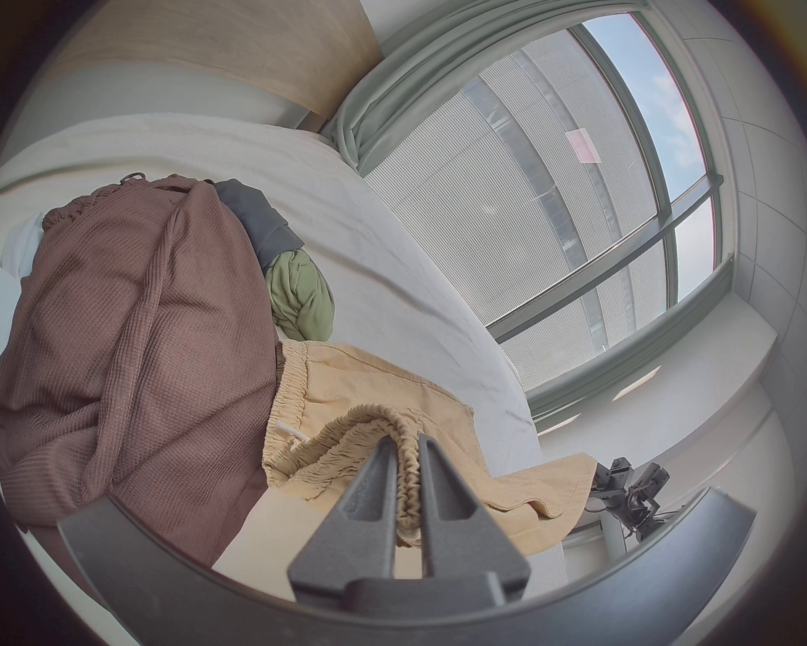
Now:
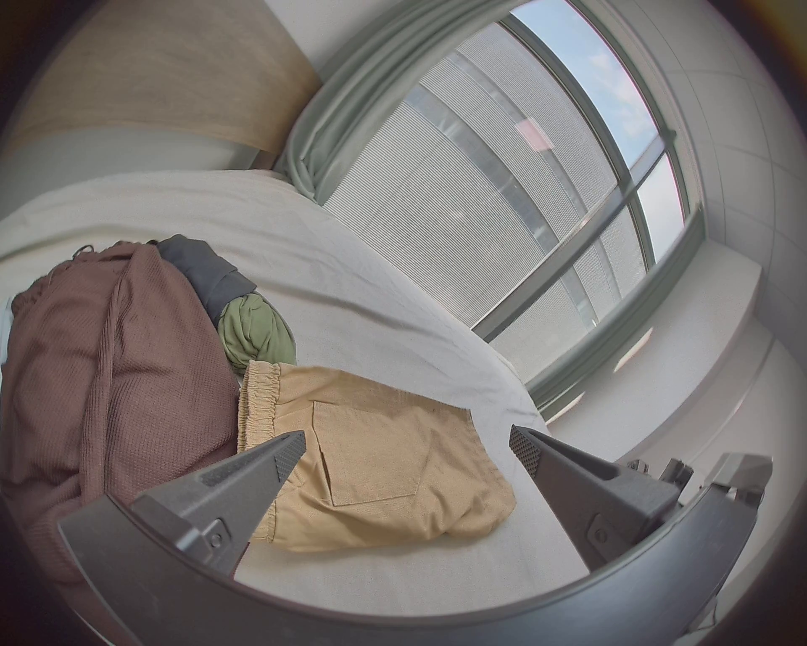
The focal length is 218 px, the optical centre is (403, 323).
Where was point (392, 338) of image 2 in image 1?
[416, 319]
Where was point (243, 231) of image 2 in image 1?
[291, 188]
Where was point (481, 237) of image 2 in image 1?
[512, 239]
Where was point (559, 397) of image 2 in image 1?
[554, 412]
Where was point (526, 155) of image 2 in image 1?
[570, 164]
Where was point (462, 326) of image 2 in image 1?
[478, 322]
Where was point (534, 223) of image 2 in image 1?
[566, 235]
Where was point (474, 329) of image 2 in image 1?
[488, 328]
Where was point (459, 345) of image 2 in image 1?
[473, 339]
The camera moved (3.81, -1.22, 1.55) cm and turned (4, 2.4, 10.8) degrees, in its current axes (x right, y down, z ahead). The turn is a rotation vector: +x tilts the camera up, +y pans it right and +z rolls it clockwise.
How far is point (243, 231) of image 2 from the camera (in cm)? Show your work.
Same point in image 1: (291, 188)
Lens distortion: too large to triangulate
Estimated depth: about 38.3 cm
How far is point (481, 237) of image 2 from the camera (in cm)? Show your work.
Same point in image 1: (512, 239)
Lens distortion: too large to triangulate
Estimated depth: about 120.5 cm
